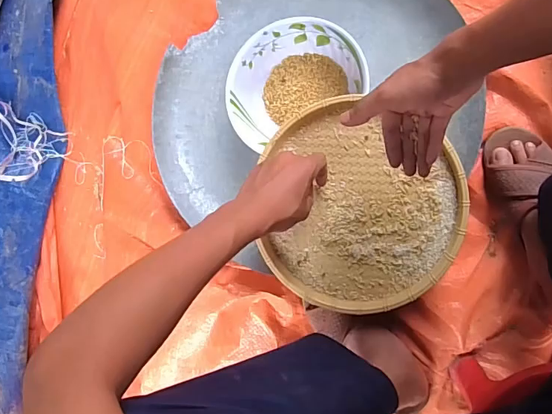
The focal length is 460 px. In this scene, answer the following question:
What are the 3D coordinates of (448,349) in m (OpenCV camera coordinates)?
(0.247, 0.207, 0.604)

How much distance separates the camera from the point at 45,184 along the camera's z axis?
2.710 feet

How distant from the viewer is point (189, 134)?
0.713 metres

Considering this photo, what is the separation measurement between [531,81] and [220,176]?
0.483 meters

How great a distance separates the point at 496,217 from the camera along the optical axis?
1.921 feet

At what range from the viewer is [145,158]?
0.737m

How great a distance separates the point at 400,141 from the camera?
44.7cm

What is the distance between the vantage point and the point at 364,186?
565 mm

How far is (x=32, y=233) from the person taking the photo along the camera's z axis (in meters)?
0.810

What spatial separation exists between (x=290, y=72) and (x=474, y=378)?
509mm

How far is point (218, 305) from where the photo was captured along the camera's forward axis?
2.181 ft

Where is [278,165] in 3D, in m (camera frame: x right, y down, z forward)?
(0.003, -0.044, 0.487)

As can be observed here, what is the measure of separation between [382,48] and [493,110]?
0.611 feet

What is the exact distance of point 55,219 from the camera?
85.5cm

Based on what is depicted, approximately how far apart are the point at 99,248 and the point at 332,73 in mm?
542

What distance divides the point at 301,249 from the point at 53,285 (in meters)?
0.534

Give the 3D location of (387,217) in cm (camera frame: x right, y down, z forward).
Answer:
(14.0, 1.3, 56.1)
